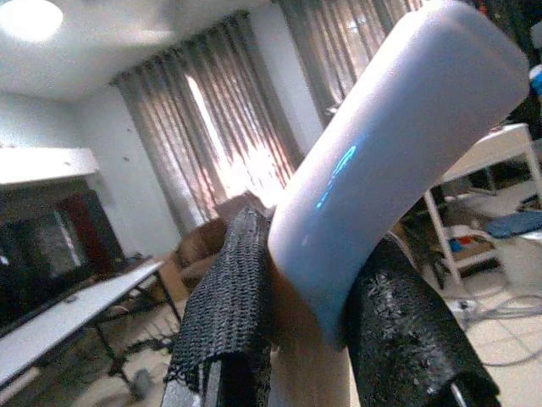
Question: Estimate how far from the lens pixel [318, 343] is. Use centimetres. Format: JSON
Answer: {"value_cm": 7.5}

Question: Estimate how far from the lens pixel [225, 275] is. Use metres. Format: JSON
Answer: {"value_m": 0.067}

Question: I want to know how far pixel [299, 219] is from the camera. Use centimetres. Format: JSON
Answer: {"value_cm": 7.0}

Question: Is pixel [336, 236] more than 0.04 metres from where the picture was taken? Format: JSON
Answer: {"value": true}

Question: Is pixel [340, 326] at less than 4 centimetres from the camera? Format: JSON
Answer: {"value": false}

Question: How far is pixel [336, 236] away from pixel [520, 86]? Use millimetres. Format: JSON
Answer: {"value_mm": 45}

